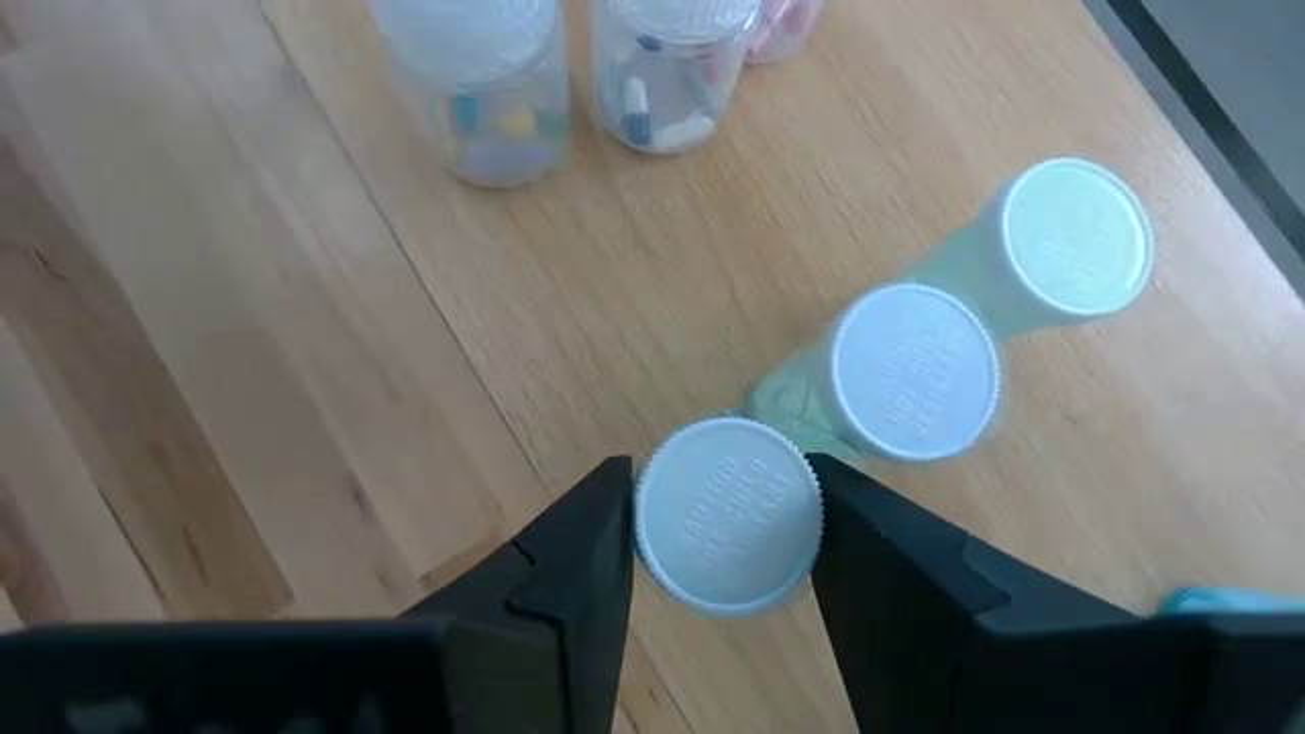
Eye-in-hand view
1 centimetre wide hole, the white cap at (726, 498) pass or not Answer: No.
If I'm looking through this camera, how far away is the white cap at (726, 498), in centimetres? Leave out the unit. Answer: 8.9
